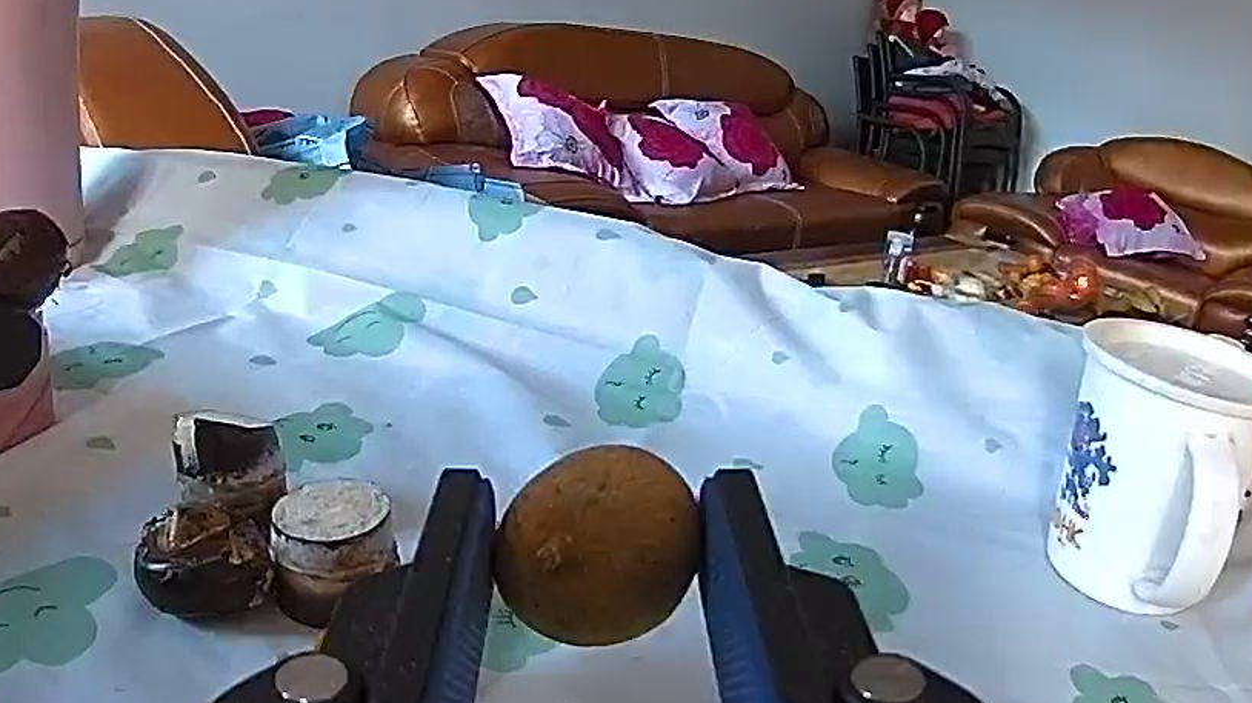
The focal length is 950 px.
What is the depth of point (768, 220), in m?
2.895
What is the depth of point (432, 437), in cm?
39.3
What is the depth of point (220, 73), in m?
2.629
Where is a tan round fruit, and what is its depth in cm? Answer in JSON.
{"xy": [597, 543], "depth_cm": 10.9}
